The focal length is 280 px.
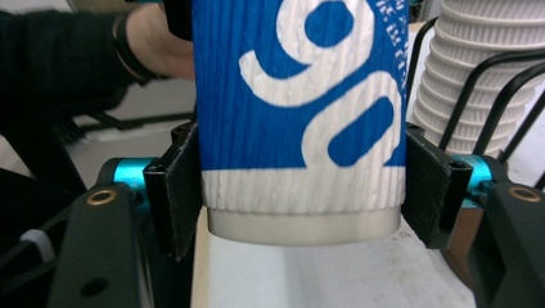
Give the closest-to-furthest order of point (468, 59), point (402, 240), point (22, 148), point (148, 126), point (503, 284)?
point (503, 284)
point (468, 59)
point (402, 240)
point (22, 148)
point (148, 126)

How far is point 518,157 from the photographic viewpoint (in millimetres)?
277

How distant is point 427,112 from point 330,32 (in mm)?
205

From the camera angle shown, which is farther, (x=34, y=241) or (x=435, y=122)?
(x=435, y=122)

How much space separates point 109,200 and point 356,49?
7.0 centimetres

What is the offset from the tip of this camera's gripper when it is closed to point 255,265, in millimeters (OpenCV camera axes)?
(-23, 82, 110)

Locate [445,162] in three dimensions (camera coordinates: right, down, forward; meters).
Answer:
(0.046, 0.002, 0.074)

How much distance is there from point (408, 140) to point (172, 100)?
177.0cm

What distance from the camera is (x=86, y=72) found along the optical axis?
0.958 ft

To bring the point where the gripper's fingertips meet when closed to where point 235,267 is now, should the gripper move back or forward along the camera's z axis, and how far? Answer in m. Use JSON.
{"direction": "forward", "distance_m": 0.110}

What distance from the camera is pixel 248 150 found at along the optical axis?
0.075 m

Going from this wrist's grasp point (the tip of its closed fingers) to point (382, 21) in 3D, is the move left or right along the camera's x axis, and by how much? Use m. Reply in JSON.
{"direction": "right", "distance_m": 0.018}

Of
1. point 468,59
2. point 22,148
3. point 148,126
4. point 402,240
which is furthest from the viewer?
point 148,126

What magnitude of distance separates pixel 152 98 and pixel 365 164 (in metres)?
1.882

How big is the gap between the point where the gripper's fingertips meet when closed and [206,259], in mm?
156

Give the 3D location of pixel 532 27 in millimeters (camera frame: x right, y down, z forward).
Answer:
(154, -75, 165)

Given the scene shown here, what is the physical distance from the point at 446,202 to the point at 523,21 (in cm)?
16.3

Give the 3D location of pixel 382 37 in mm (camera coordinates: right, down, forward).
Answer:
(27, -28, 68)

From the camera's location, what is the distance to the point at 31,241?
0.207 ft

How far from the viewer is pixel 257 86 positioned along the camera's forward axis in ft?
0.231

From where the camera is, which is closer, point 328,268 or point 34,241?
point 34,241

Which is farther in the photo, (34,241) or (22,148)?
(22,148)

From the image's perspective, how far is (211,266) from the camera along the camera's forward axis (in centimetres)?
22.6

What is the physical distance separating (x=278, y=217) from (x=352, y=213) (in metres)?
0.020

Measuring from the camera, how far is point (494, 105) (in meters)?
0.162

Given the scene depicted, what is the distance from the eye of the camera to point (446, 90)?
21.0 centimetres

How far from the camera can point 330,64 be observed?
2.66 inches
